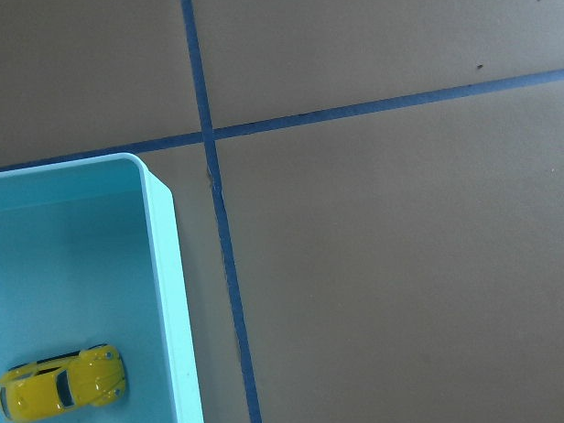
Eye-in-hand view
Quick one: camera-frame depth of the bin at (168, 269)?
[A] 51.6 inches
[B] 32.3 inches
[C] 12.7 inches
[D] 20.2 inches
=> C
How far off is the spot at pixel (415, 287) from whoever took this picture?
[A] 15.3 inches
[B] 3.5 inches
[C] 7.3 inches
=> A
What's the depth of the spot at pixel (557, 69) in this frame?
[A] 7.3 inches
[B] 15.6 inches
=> B
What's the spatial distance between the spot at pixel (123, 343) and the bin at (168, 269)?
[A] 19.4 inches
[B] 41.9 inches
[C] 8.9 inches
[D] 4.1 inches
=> D
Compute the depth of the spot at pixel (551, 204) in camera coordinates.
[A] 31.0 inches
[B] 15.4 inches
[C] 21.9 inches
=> B
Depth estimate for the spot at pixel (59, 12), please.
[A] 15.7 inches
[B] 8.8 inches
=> A
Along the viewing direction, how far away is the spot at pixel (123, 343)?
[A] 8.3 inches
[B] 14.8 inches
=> B
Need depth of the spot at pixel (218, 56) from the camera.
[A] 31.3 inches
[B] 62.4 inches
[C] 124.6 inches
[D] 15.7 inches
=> D
